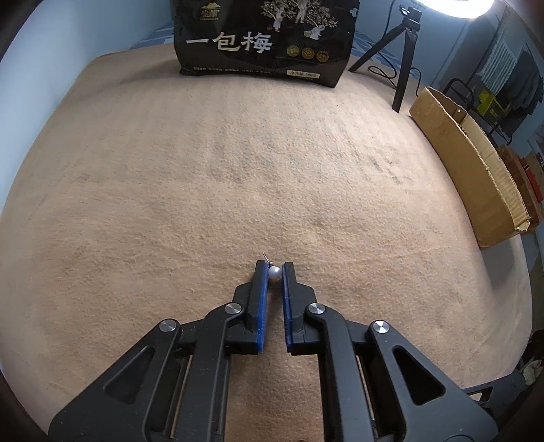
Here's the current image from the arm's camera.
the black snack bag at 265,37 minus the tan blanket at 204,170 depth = 4 cm
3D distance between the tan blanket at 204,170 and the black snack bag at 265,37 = 20 cm
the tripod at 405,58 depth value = 22 cm
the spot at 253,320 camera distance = 7 cm
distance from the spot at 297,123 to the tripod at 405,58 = 26 cm
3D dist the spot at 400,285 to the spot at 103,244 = 22 cm
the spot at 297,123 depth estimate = 20 cm
